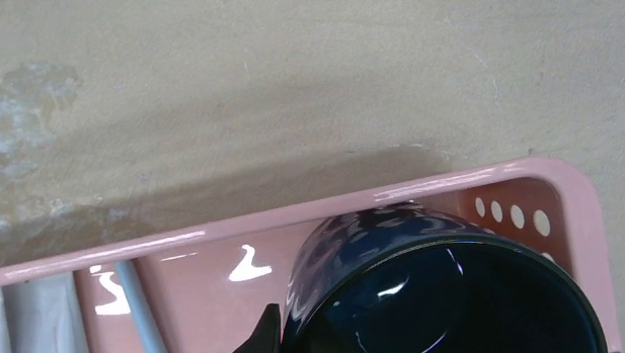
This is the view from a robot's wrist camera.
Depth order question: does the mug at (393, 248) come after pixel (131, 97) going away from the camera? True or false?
false
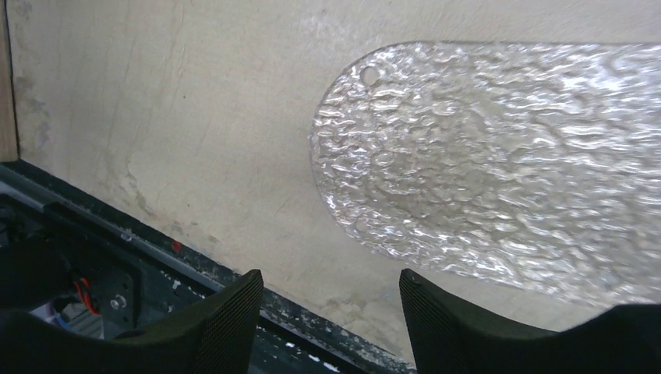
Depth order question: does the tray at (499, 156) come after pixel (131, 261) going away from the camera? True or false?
false
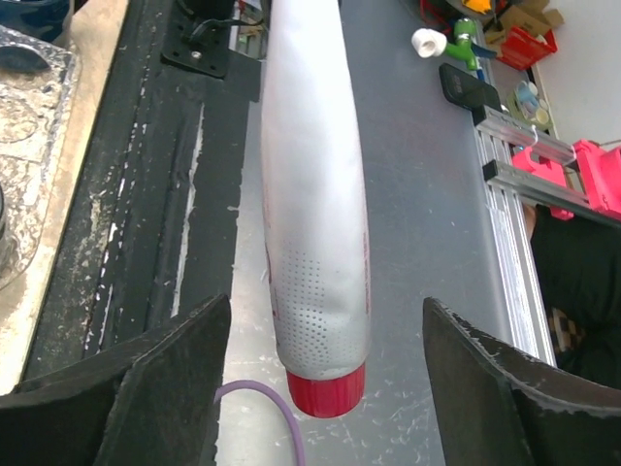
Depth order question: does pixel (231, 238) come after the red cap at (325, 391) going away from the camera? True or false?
true
